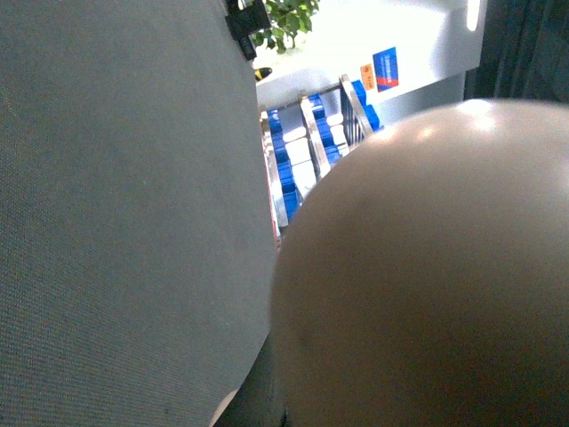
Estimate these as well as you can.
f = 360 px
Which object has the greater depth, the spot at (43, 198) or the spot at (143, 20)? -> the spot at (143, 20)
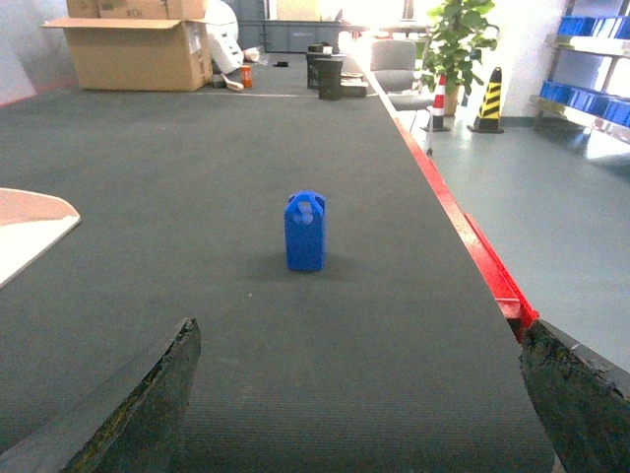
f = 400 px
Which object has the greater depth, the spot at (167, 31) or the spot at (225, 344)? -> the spot at (167, 31)
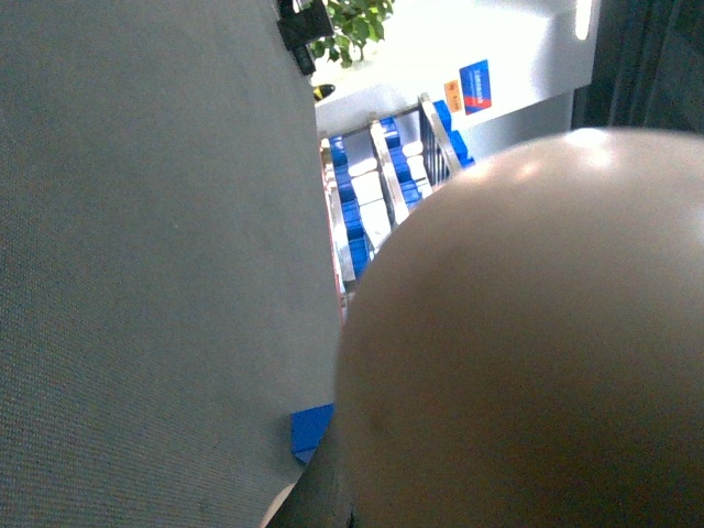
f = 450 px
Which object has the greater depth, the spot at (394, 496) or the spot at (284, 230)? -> the spot at (284, 230)
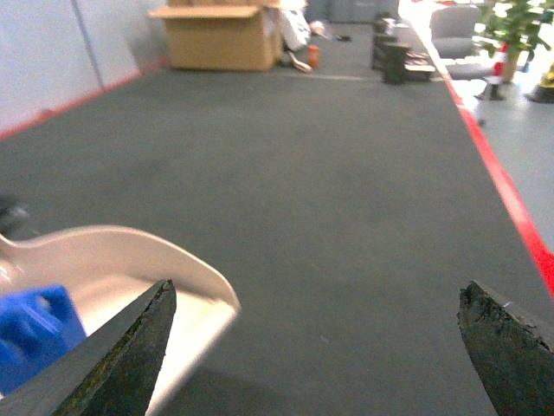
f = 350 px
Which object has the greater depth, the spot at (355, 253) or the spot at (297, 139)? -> the spot at (297, 139)
